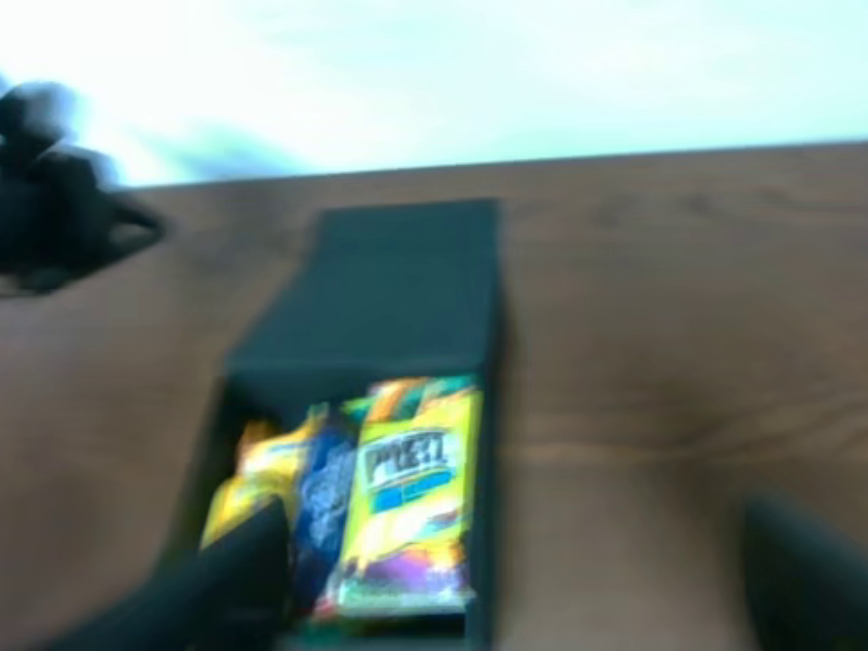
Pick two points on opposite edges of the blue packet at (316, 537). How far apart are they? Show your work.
Actual size ~ 12.7 cm
Opposite edges: (305, 608), (336, 417)
Size in pixels = sqrt((336 - 305)**2 + (608 - 417)**2) = 193 px
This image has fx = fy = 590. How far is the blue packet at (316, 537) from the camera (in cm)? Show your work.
Distance from the camera = focal length * actual size / size in pixels = 590 * 12.7 / 193 = 38.8 cm
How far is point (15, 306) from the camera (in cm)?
58.5
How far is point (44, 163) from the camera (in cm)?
36.6
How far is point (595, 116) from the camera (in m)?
0.625
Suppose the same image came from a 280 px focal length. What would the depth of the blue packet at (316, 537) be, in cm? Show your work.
Distance from the camera = focal length * actual size / size in pixels = 280 * 12.7 / 193 = 18.4 cm
